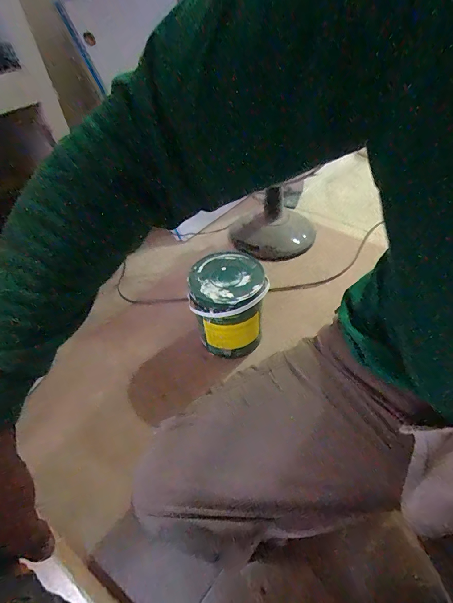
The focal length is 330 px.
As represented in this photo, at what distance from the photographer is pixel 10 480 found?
0.239 m

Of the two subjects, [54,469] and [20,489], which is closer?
[20,489]

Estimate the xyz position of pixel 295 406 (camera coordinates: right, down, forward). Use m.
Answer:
(0.090, 0.136, 0.430)

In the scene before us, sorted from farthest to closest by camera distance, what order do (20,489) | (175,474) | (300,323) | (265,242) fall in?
(265,242), (300,323), (175,474), (20,489)

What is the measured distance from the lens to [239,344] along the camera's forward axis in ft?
2.613

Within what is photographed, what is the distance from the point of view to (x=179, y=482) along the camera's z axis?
44.2 centimetres

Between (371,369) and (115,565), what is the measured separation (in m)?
0.597

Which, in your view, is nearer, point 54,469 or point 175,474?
point 175,474

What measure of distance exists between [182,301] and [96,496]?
558mm

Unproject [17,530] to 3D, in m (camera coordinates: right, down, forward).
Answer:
(-0.149, 0.163, 0.237)

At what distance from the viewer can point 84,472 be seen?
2.314ft

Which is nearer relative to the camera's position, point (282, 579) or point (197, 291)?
point (282, 579)

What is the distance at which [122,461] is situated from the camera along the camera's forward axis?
74.5cm

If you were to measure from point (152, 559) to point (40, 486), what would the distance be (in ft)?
0.855

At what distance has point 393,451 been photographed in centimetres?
34.4

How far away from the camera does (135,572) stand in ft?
2.007

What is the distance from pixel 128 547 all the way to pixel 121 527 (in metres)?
0.038

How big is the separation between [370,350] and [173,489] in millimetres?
310

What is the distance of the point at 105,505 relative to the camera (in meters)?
0.685

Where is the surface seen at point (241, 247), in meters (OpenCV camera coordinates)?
(0.048, -0.172, 1.064)

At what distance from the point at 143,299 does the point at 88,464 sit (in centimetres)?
45.3

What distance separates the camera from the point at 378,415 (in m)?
0.371

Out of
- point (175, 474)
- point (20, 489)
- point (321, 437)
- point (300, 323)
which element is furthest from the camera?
point (300, 323)
